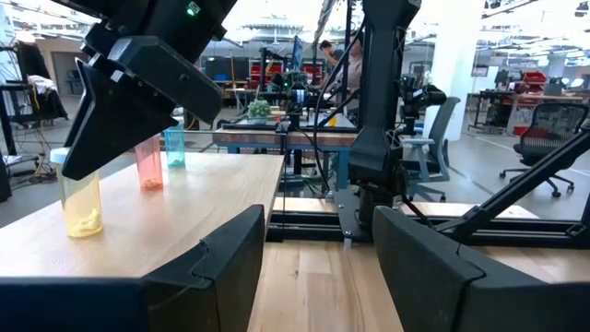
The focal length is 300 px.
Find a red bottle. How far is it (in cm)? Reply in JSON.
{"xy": [147, 165], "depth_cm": 29.7}
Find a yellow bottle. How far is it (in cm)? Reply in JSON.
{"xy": [82, 199], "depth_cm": 20.8}
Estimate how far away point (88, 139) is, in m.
0.197
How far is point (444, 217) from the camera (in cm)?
52.7
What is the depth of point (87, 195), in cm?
20.9
